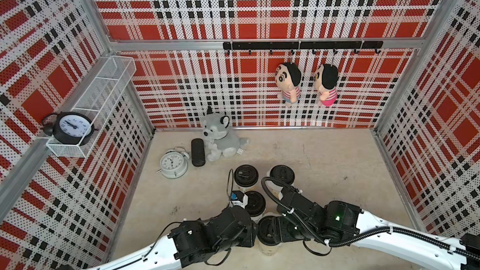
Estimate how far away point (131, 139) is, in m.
1.106
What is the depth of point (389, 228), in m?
0.451
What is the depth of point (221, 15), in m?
0.849
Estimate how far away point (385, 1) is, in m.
0.821
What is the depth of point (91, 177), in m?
0.833
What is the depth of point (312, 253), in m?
0.607
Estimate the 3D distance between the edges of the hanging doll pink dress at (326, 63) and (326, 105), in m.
0.166
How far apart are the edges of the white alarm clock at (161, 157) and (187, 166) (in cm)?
12.5
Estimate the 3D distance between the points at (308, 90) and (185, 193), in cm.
71.6
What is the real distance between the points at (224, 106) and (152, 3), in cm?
50.8
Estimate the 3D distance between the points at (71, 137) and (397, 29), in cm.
112.7
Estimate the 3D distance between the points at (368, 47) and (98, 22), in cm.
97.0
